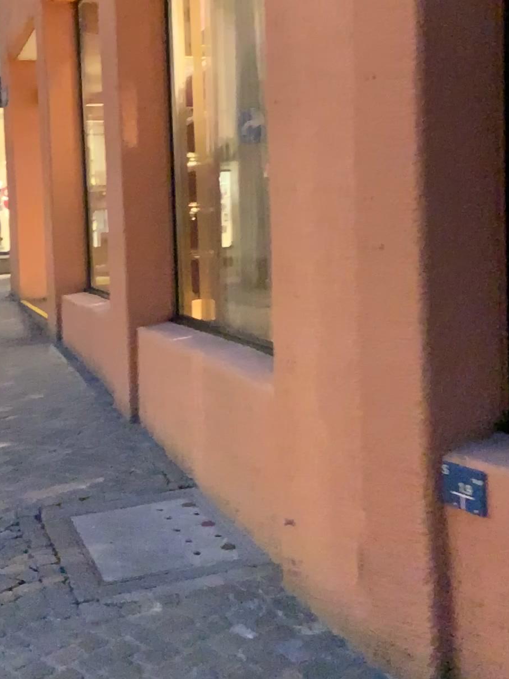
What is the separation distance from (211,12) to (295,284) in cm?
256

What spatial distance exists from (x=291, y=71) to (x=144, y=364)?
2601 mm

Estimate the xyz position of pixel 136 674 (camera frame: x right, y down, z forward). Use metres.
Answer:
(-0.33, 0.95, 2.64)

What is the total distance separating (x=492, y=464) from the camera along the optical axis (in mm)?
2225

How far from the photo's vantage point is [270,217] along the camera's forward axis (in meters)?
2.97

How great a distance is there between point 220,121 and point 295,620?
9.19 ft

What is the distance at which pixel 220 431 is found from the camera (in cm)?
388

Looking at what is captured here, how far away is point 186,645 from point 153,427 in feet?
7.42

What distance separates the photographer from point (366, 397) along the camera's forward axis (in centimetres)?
246

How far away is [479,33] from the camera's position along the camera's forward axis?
230 cm

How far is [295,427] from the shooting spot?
2.96 m

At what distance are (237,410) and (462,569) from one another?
4.84 ft

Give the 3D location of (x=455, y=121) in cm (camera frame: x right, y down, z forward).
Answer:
(53, -57, 228)

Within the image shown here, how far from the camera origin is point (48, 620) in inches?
118

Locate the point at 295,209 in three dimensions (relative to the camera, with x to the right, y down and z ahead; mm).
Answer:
(131, -417, 2821)

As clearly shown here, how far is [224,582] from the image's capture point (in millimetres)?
3197

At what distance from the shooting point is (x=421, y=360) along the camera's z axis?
91.0 inches
